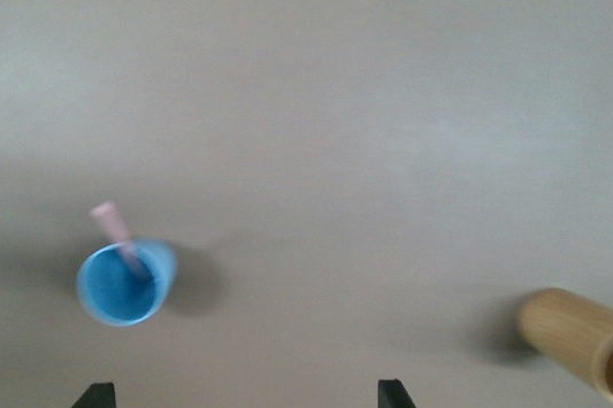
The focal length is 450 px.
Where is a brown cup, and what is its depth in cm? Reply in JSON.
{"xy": [590, 337], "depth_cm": 42.5}
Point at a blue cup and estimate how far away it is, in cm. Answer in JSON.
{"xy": [115, 295], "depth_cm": 46.2}
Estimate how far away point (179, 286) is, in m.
0.52
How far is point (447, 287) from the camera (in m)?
0.52
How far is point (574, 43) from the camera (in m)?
0.48
